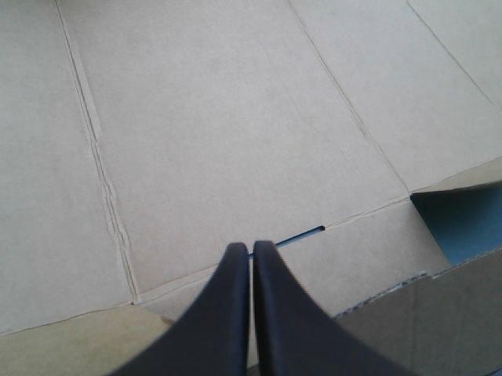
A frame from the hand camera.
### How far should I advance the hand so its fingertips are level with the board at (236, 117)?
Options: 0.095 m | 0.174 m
0.174 m

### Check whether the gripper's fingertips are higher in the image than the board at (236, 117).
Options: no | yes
no

